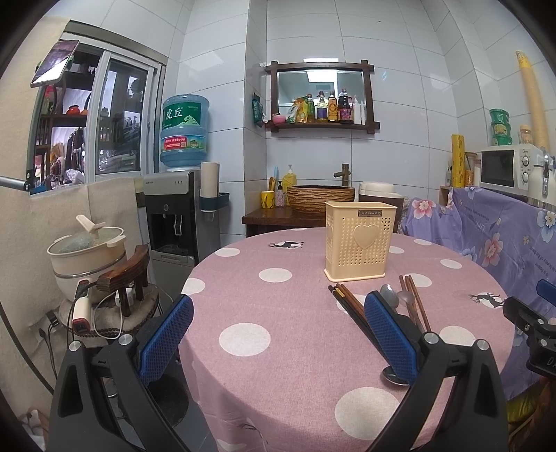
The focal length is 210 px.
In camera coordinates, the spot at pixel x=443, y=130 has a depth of 1.073 meters.
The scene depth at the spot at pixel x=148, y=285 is 0.581 meters.
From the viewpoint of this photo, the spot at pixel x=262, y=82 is 1.210 meters away.
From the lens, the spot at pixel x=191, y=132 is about 0.904 meters away.
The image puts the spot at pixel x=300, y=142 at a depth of 1.370 meters.
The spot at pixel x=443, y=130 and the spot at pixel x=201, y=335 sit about 1.785 meters from each other.
